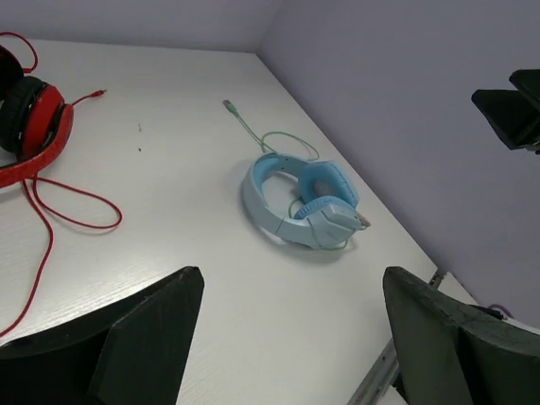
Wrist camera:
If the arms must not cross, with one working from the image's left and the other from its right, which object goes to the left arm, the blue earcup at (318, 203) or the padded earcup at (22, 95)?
The padded earcup
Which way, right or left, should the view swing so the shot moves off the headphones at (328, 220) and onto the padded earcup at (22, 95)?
Left
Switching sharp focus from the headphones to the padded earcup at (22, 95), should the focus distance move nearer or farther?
Nearer
